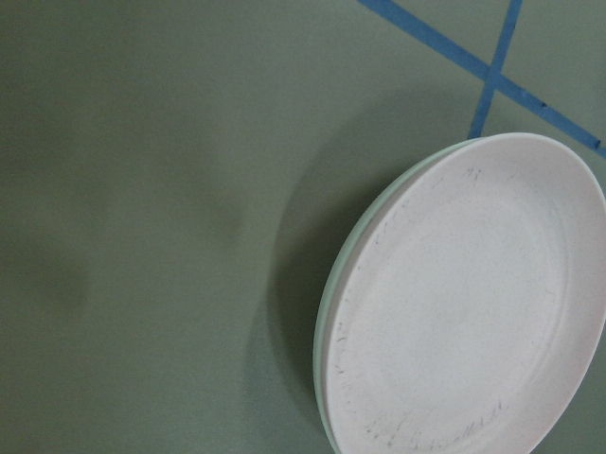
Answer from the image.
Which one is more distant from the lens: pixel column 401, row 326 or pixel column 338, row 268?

It would be pixel column 401, row 326.

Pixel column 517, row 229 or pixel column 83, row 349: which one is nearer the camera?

Pixel column 83, row 349 is closest.

